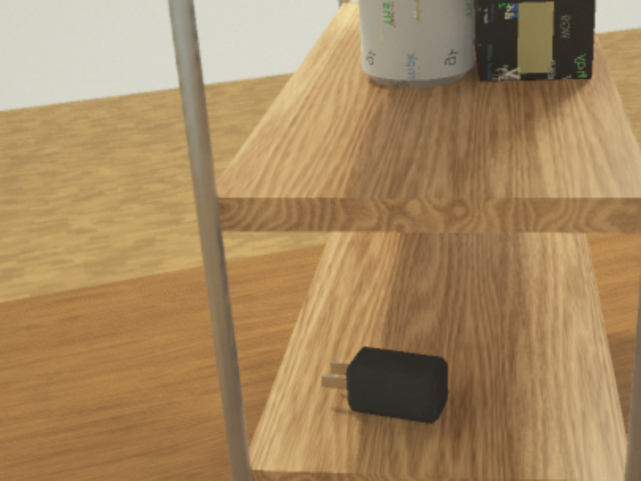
Does the spot at pixel (421, 458) lie beyond 30 centimeters of the camera?
Answer:
yes
Estimate depth: the spot at pixel (486, 223). Reply in plain English.
Answer:
From the lens, the spot at pixel (486, 223) is about 38.5 centimeters away.
Tell me the distance between the camera and the plug at (393, 383). Reply in plain English.
Answer:
Measured from the camera, the plug at (393, 383) is 47.1 centimeters away.
